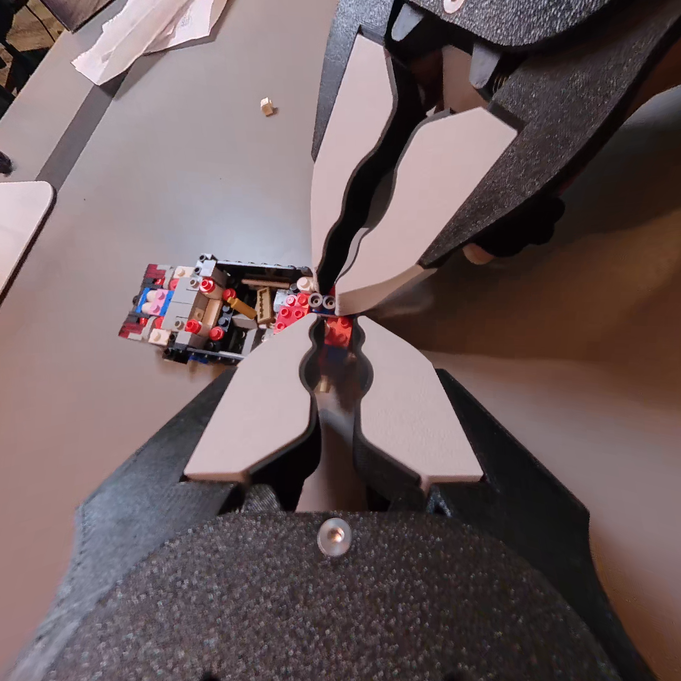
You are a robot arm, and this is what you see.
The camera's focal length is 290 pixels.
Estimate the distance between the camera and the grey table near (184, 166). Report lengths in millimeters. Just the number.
238
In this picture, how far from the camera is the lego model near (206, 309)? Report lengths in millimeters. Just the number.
166
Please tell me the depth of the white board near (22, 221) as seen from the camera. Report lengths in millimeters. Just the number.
268
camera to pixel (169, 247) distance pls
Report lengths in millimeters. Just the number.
214
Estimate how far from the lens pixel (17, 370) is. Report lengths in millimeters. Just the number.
216
